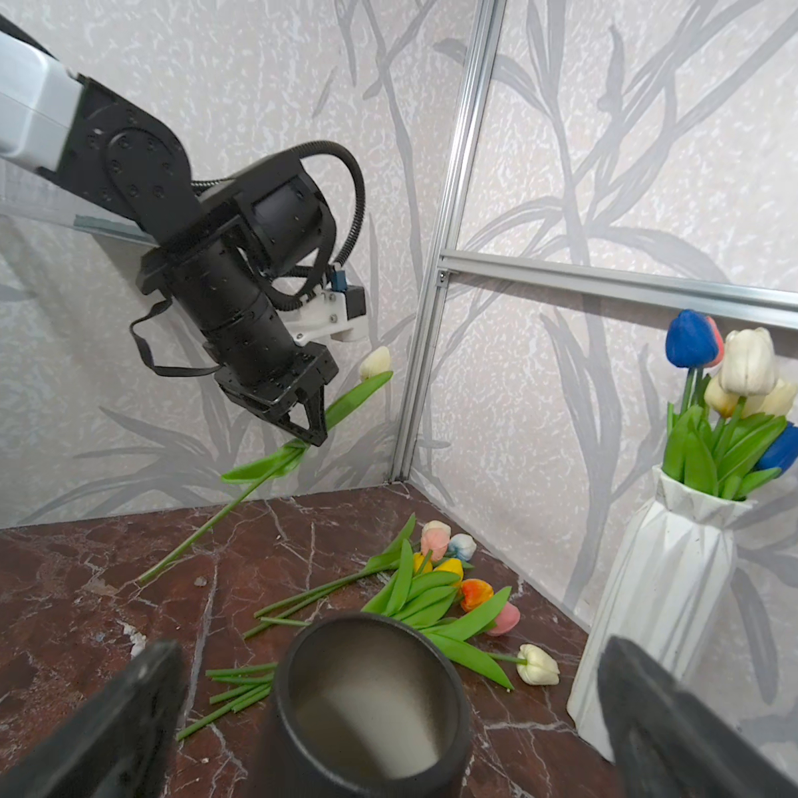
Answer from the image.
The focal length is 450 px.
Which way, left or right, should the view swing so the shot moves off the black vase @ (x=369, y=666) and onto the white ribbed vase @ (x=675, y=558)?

Right.

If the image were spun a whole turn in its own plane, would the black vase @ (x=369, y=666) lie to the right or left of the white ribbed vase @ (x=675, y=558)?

Left.

